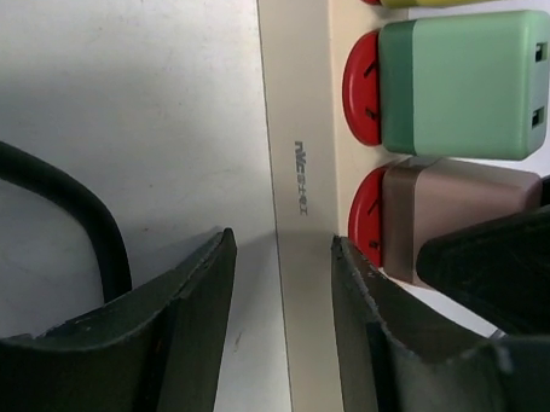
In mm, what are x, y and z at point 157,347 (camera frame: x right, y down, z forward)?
(-18, 22, 76)

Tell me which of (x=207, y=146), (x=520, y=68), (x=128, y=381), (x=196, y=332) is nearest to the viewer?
(x=128, y=381)

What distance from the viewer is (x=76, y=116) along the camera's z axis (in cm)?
11.5

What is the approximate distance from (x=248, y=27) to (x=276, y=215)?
63 millimetres

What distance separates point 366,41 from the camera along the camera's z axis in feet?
0.458

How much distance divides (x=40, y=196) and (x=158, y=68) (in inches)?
1.76

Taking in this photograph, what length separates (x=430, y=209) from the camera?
0.147 m

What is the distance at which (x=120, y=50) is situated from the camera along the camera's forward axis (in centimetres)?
11.9

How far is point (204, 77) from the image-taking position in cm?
13.9

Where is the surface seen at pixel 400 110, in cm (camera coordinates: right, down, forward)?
(3.9, -2.9, 14.3)

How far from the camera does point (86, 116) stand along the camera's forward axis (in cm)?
11.6

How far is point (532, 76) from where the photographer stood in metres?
0.123

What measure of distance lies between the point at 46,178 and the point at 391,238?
0.107 m

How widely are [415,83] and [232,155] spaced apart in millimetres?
60

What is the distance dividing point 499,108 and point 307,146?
56 mm

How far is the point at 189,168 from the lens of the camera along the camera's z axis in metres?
0.140

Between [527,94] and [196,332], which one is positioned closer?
[196,332]

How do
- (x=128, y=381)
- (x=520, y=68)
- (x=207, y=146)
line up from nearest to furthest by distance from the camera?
1. (x=128, y=381)
2. (x=520, y=68)
3. (x=207, y=146)

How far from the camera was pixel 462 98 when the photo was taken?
13.2 cm

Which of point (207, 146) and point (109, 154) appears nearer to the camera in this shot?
point (109, 154)

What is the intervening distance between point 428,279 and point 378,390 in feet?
0.316

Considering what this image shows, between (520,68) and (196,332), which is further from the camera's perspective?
(520,68)

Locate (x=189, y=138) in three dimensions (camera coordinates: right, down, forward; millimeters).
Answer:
(-25, -20, 138)
